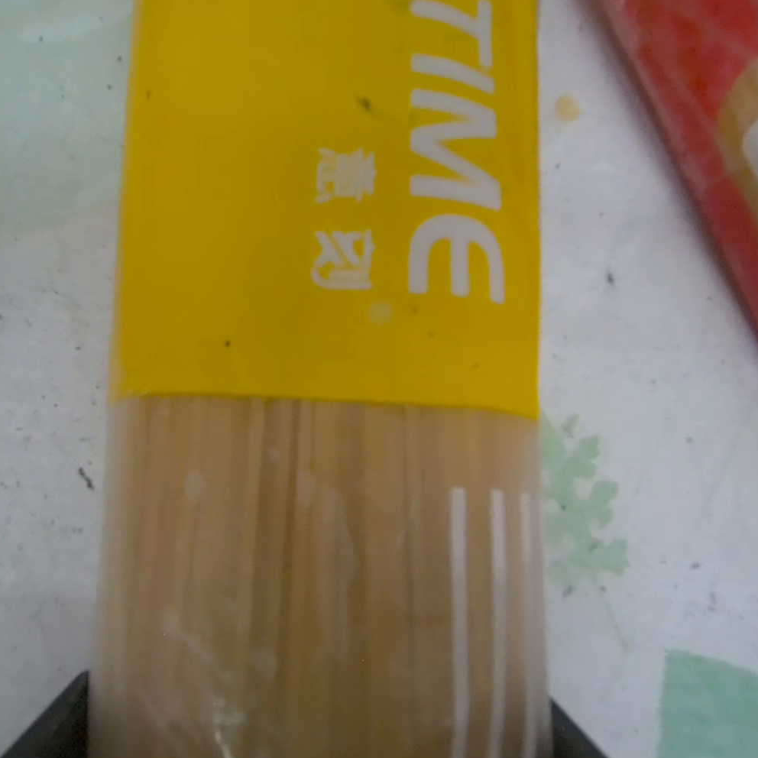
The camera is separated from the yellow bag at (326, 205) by 0.081 metres.
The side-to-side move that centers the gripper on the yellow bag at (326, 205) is 0.005 metres to the right.
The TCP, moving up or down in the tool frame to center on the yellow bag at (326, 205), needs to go 0.078 metres up.
